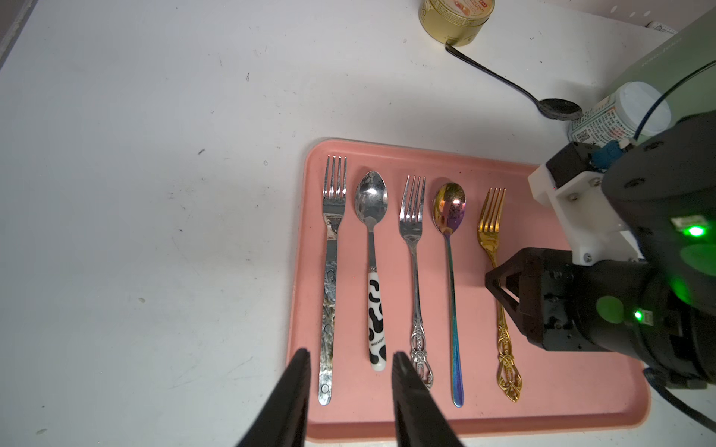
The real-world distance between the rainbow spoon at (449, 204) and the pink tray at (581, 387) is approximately 23cm.
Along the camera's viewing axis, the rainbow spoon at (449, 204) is 27cm out.
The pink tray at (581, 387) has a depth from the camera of 27cm.
